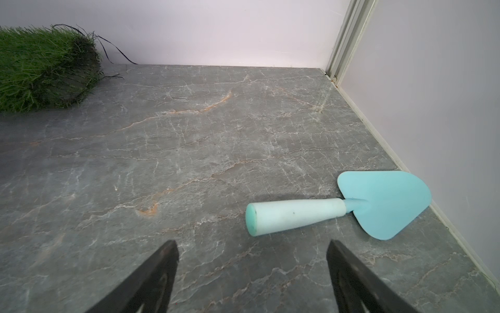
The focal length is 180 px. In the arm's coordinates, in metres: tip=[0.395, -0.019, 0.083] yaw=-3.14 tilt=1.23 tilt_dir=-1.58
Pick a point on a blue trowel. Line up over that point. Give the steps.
Blue trowel: pixel (378, 203)
Going straight down, the gripper lands at: (248, 279)
Offset right in the picture: about 0.139 m
Offset up in the picture: about 0.067 m
Picture right, in the arm's axes = (cos(yaw), sin(yaw)) = (cos(-3.14), sin(-3.14)) = (-1.000, -0.002)
Picture up, in the arm's axes = (-sin(yaw), cos(yaw)) = (0.002, -1.000)
Move = offset right * picture right + offset up * picture up = 0.139 * (-1.000, -0.002) + 0.067 * (0.002, -1.000) = (-0.139, -0.067) m
New position = tip + move = (0.395, -0.019) + (-0.139, -0.067) = (0.256, -0.086) m
Distance to move = sqrt((-0.139)^2 + (-0.067)^2) = 0.154 m
Lined up already (within 0.02 m)? 0.154 >= 0.02, so no
